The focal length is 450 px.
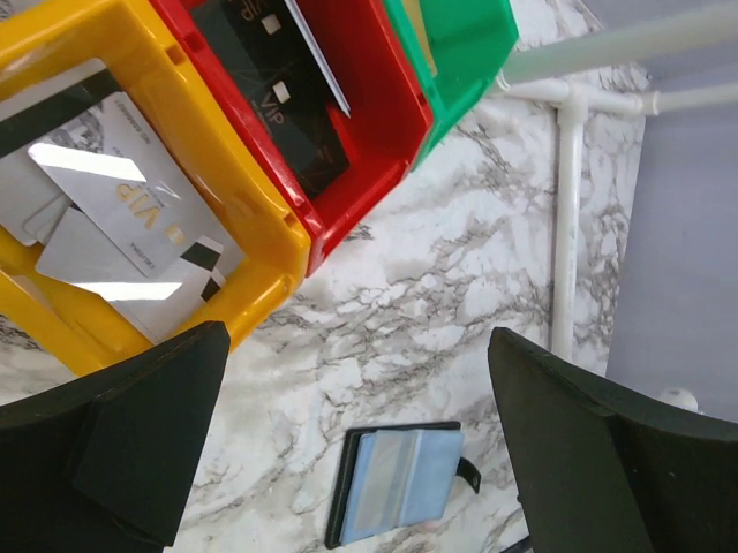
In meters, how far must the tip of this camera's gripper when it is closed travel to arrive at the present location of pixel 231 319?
0.134

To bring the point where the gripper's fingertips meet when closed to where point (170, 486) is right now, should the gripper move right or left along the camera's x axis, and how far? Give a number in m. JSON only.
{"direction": "left", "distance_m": 0.043}

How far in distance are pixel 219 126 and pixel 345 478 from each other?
0.983 ft

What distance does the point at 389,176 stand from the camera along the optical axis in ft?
1.055

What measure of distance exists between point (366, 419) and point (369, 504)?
0.252 feet

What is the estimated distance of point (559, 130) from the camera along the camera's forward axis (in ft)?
1.810

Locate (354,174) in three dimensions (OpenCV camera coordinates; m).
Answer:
(-0.013, -0.080, 0.335)

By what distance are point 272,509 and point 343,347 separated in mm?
135

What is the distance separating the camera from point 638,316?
748 millimetres

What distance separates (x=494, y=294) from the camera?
505mm

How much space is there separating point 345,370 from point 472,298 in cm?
17.4

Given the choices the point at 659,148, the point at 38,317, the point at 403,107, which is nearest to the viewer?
the point at 38,317

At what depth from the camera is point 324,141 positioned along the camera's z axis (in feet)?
1.056

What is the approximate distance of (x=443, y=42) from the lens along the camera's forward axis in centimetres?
37.5

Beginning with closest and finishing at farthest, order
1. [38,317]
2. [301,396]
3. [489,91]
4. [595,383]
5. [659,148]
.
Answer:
[595,383], [38,317], [301,396], [489,91], [659,148]

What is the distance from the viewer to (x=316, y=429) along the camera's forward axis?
36.4 cm

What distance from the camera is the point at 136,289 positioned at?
25.2 cm

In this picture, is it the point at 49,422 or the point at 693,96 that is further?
the point at 693,96

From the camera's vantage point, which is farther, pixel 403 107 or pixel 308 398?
pixel 308 398

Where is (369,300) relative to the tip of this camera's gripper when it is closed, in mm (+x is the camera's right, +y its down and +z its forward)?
(4, -3, 235)

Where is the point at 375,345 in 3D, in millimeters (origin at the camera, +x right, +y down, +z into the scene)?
(3, 55, 395)

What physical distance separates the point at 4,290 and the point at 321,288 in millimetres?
209

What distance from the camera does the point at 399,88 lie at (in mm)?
280

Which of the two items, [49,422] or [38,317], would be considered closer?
[49,422]

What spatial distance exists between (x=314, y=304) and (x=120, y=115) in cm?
17.8

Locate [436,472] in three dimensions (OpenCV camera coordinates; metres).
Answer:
(0.065, 0.193, 0.455)

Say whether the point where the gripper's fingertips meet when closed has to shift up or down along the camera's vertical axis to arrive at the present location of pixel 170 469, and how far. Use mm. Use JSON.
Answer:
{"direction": "down", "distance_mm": 27}
